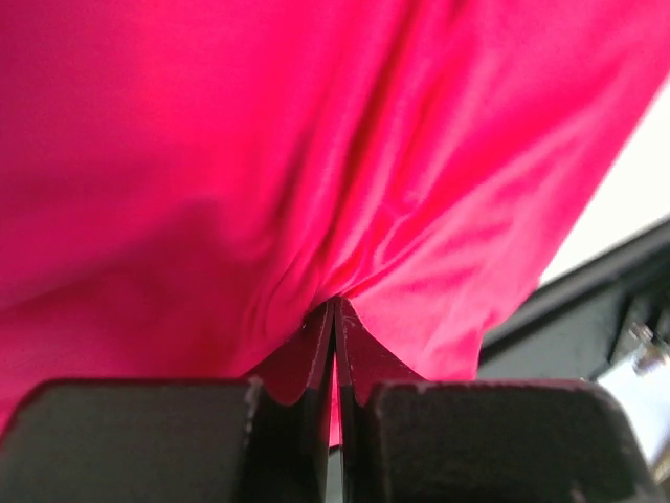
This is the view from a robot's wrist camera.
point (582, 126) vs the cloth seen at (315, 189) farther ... point (582, 126)
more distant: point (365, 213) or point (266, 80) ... point (365, 213)
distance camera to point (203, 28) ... 3.6 inches
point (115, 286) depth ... 4.5 inches
